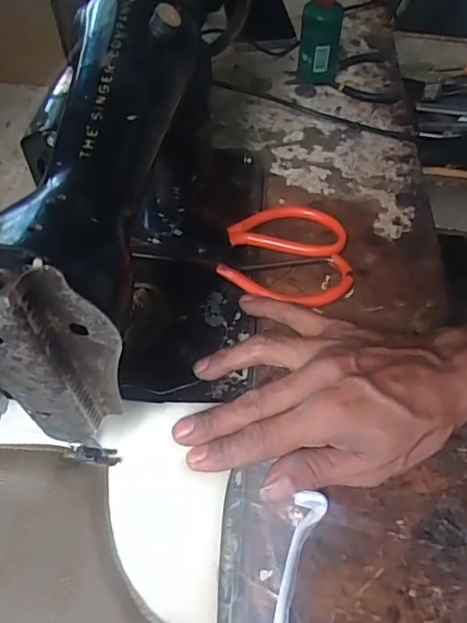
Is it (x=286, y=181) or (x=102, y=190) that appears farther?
(x=286, y=181)

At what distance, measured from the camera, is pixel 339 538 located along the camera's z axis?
1.000ft

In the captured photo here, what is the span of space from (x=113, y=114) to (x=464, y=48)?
69.4cm

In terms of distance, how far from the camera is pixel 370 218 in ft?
1.432

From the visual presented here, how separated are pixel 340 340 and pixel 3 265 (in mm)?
216

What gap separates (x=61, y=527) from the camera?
11.83 inches

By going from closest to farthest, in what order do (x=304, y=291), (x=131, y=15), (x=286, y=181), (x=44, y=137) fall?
(x=131, y=15) < (x=44, y=137) < (x=304, y=291) < (x=286, y=181)

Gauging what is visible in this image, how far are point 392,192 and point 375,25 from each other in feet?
0.981

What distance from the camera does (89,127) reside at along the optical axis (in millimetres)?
239

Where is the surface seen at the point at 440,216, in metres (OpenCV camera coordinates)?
(0.251, -0.116, 0.594)

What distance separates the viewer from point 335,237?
422mm

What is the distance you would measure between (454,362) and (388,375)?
0.044 metres

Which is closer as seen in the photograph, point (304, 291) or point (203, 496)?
point (203, 496)

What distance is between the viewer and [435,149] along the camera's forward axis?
1.998 feet

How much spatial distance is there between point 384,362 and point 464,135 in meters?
0.449

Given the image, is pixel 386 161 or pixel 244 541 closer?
pixel 244 541

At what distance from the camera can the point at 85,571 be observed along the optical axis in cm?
28.9

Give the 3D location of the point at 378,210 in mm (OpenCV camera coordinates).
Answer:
(131, -92, 441)

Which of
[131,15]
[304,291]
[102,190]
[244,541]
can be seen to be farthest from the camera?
[304,291]

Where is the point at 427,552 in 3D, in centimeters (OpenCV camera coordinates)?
(11.1, 13.6, 30.0)

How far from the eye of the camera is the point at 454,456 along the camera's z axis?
0.327m

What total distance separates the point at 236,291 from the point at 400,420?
0.160 m

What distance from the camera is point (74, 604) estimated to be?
281mm
